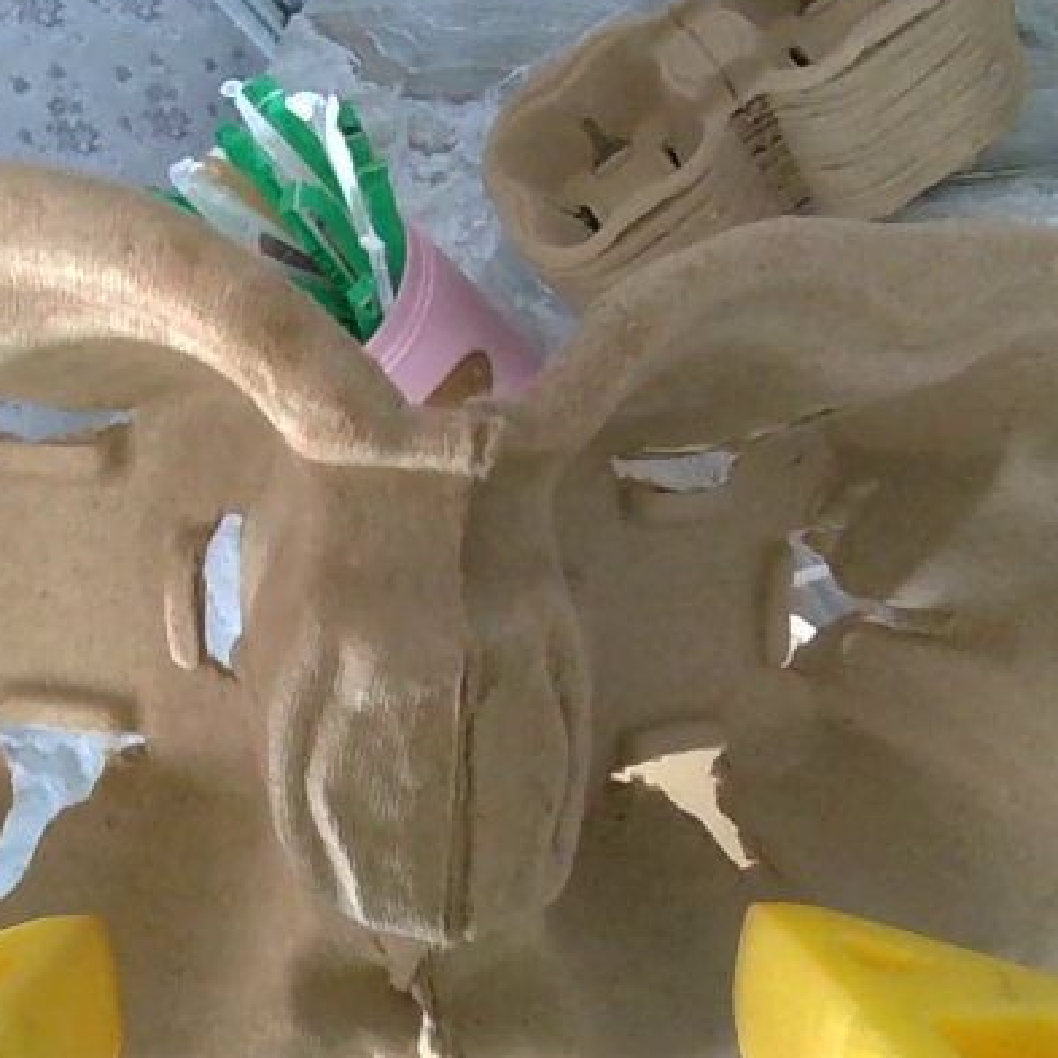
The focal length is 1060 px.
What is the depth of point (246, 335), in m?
0.080
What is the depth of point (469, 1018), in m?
0.112
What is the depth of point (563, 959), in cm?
11.8
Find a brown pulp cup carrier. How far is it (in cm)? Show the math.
Position in the image: (833, 65)
Opposite edges: (486, 162), (1010, 8)
Apparent span = √((1010 - 486)² + (162 - 8)²) = 546 px
True span ≈ 21.5 cm
Depth = focal length · true span / apparent span = 1060 · 21.5 / 546 = 41.7 cm
